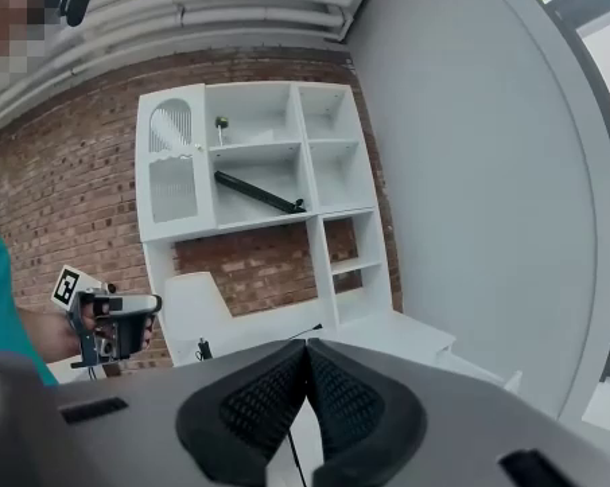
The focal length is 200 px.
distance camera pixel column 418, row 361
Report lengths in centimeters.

53.2 cm.

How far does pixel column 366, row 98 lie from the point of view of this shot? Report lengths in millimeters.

1218 mm.

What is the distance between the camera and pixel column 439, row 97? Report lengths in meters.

0.709 m.

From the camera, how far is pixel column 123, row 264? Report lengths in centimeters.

89.4 cm.

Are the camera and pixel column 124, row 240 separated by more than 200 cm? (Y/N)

N.

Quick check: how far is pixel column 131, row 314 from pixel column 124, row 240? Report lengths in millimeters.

984 mm.

